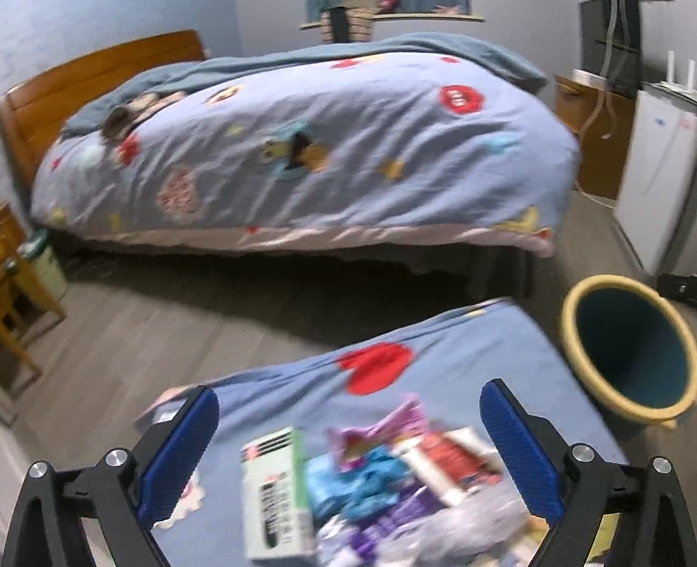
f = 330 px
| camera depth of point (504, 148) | 39.9 cm |
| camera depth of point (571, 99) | 106.8 cm |
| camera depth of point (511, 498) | 21.1 cm |
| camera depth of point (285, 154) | 58.9 cm |
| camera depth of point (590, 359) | 48.5 cm |
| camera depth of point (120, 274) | 105.4 cm |
